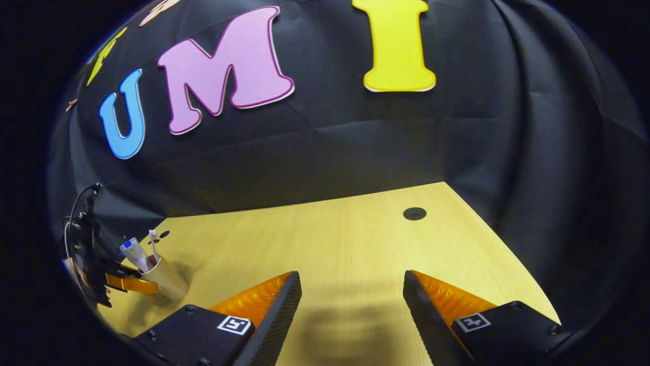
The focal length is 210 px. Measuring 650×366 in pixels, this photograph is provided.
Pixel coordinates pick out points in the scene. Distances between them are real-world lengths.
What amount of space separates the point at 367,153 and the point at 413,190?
178mm

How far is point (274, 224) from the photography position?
1.742 feet

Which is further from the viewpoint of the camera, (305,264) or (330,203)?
(330,203)

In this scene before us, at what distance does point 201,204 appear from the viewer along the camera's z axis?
2.064 ft

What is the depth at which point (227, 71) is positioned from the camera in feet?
1.207

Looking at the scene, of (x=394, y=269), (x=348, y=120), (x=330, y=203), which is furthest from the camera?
(x=330, y=203)

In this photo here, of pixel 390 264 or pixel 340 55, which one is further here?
pixel 340 55

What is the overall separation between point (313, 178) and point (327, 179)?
1.47 inches

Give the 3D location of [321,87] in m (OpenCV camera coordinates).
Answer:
(-0.011, -0.234, 0.401)

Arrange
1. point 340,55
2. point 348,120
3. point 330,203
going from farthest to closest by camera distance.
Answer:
1. point 330,203
2. point 348,120
3. point 340,55

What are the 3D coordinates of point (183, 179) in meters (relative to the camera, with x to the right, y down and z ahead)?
(-0.466, -0.017, 0.555)

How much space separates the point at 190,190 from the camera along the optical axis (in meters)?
0.590

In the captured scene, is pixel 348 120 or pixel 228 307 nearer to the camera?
pixel 228 307

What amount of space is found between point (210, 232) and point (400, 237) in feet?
1.772

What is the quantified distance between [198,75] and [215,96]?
0.294ft

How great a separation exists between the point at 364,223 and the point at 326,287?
7.71 inches

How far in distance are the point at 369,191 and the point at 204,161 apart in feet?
1.584

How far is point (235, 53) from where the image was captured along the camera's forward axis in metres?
0.346

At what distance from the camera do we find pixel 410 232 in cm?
37.8

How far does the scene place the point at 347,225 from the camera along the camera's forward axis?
0.459m

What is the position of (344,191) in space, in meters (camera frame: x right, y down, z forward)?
(0.055, 0.026, 0.563)

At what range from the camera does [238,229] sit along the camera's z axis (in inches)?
21.29

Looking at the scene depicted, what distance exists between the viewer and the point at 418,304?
95 millimetres
